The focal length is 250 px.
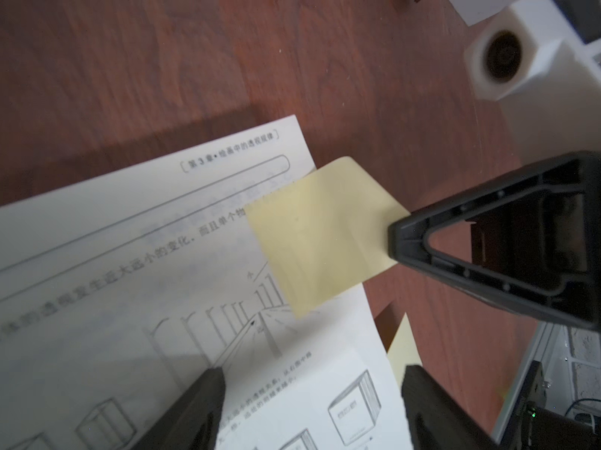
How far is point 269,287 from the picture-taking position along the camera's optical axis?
0.11 m

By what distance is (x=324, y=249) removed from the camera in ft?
0.40

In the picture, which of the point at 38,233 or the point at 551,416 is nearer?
the point at 38,233

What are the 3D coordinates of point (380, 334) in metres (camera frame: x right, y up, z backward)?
(0.055, -0.070, -0.166)

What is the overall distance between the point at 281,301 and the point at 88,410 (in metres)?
0.07

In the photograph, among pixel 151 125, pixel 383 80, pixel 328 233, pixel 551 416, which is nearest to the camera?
pixel 151 125

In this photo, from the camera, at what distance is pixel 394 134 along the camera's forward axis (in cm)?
18.4

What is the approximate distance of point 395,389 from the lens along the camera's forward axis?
157mm

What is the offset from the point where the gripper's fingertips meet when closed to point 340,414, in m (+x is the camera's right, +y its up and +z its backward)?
(0.015, -0.043, -0.038)

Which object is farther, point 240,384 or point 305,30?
point 305,30

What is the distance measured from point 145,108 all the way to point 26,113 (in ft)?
0.10

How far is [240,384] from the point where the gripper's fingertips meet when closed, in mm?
34

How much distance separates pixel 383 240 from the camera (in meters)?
0.13

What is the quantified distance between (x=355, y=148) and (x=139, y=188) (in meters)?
0.12

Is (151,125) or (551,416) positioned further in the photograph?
(551,416)

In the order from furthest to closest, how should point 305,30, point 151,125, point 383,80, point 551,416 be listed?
point 551,416 → point 383,80 → point 305,30 → point 151,125

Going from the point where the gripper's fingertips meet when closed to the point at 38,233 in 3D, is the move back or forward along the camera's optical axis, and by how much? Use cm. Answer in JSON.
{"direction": "back", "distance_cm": 2.0}

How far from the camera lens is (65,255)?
7.8 cm

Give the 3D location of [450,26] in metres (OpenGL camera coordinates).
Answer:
(0.149, 0.184, -0.241)

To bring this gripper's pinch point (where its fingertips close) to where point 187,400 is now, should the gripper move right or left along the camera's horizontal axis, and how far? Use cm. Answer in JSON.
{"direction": "left", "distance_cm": 3.9}

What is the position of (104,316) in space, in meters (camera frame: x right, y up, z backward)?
(-0.061, -0.027, -0.083)

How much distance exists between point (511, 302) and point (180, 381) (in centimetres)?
14.2

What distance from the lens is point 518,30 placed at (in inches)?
3.69

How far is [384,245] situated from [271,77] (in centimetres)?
9.8

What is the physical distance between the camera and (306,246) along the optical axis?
0.12 metres

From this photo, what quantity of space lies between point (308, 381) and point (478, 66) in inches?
6.20

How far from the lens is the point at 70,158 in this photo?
8.6cm
